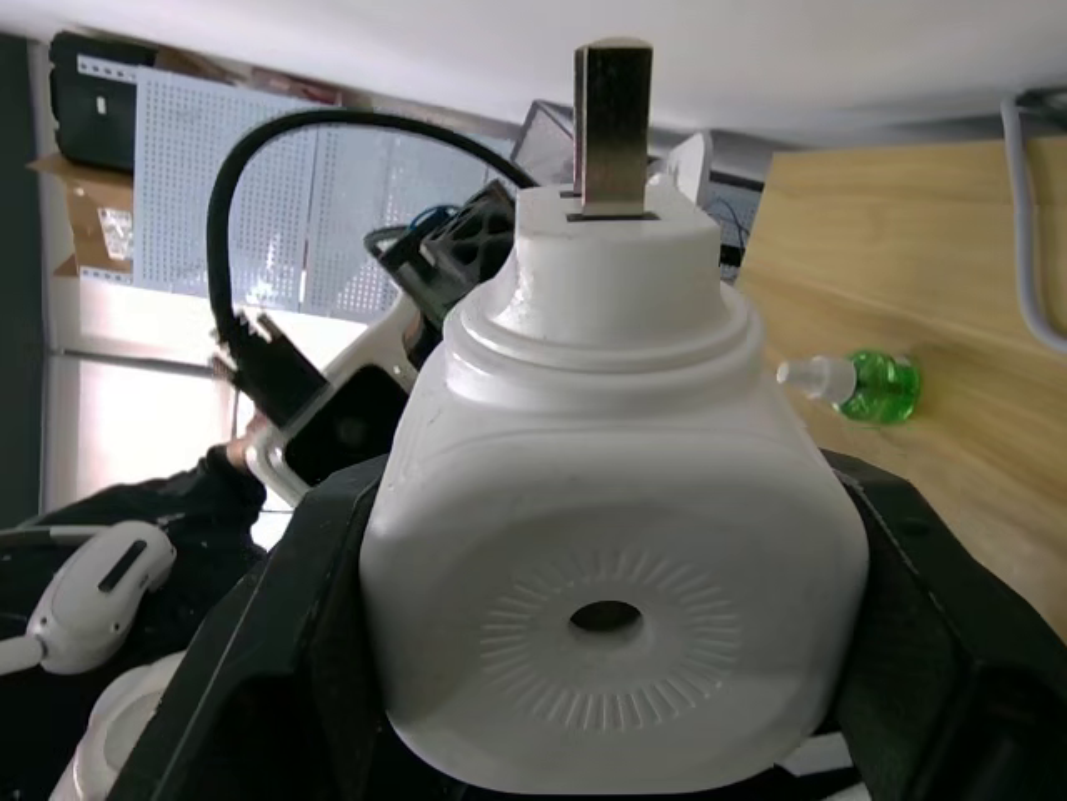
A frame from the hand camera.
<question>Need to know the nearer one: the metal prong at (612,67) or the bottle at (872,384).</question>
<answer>the metal prong</answer>
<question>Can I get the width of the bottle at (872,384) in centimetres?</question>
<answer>approximately 4.1 centimeters</answer>
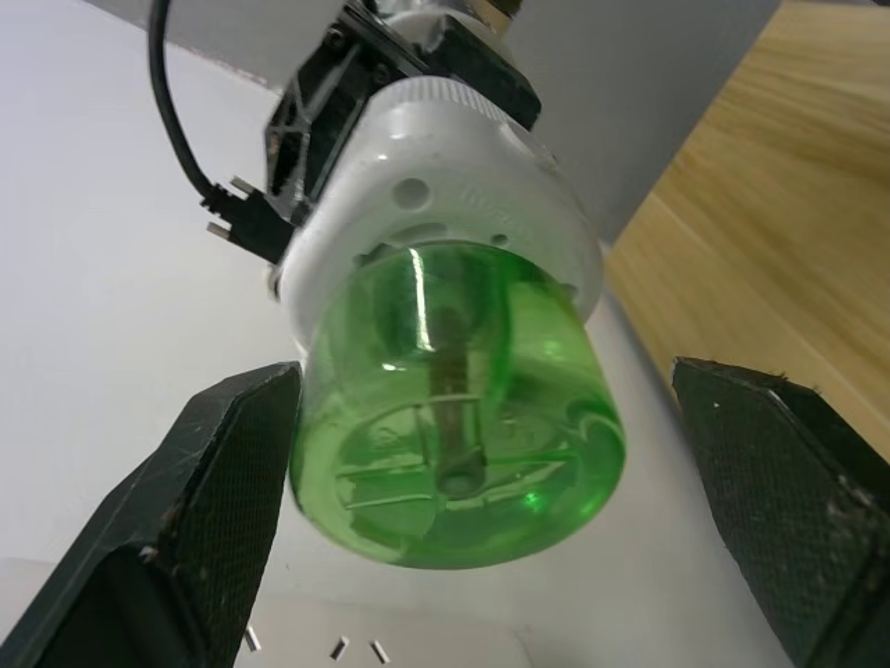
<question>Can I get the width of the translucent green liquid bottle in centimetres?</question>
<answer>approximately 5.0 centimeters</answer>
